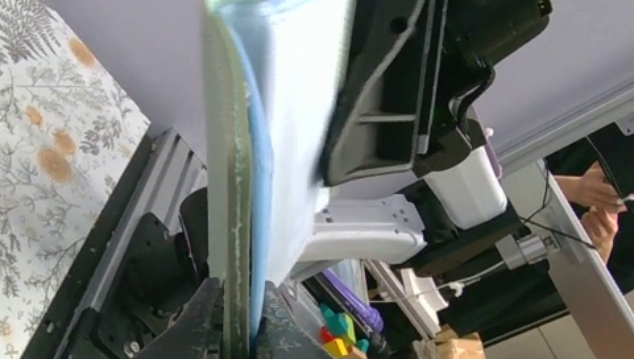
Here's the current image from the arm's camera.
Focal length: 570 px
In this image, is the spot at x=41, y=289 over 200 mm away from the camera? Yes
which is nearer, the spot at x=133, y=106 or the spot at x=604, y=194 The spot at x=133, y=106
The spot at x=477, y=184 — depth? ~538 mm
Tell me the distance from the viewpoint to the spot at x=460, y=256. ~623 mm
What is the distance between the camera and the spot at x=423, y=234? ~604 mm
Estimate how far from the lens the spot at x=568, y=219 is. ~917 mm
